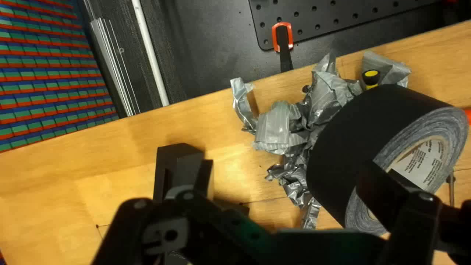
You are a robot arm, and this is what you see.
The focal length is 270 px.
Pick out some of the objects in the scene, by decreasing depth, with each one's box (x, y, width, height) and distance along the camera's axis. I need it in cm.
white rod: [132, 0, 37, 106], 94.2 cm
crumpled silver duct tape: [231, 52, 174, 177], 25.4 cm
yellow and black screwdriver: [362, 70, 18, 20], 22.7 cm

